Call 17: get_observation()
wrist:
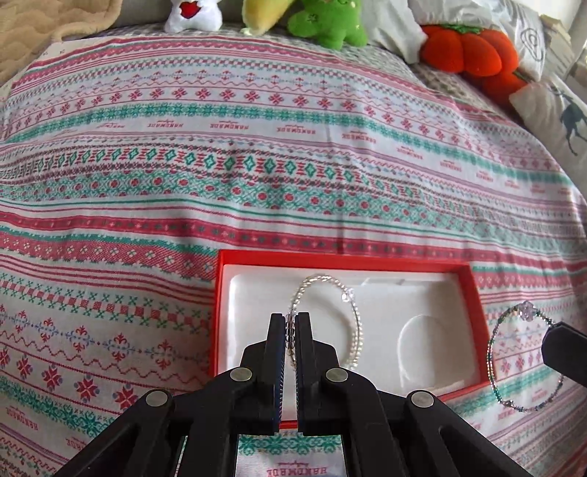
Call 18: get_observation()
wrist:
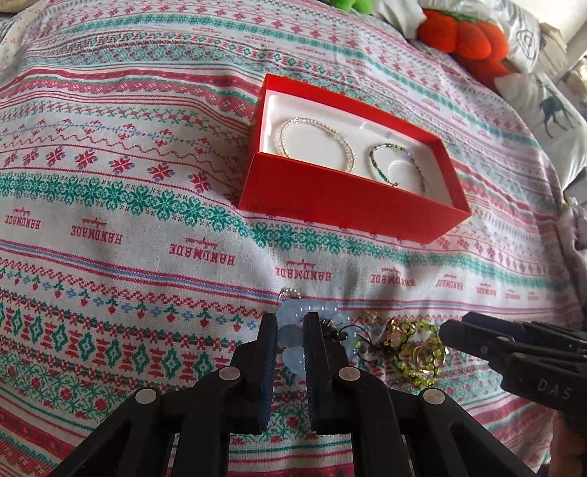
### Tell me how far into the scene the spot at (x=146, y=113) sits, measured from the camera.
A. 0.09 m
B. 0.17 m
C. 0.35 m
B

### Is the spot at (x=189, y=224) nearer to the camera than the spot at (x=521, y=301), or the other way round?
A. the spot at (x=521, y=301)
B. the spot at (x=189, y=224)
B

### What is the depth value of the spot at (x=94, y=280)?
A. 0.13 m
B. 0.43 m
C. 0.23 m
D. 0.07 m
A

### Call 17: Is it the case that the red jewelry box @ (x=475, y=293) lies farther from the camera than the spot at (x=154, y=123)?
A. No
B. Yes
A

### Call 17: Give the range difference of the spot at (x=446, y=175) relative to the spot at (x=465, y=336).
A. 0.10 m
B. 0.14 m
B

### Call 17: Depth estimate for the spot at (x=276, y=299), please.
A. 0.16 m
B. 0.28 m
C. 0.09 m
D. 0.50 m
A

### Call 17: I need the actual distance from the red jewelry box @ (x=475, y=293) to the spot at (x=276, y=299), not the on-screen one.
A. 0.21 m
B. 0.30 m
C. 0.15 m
C

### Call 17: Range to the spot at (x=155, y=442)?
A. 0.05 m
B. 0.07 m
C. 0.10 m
A

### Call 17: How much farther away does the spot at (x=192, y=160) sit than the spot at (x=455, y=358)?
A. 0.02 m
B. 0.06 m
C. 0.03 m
B

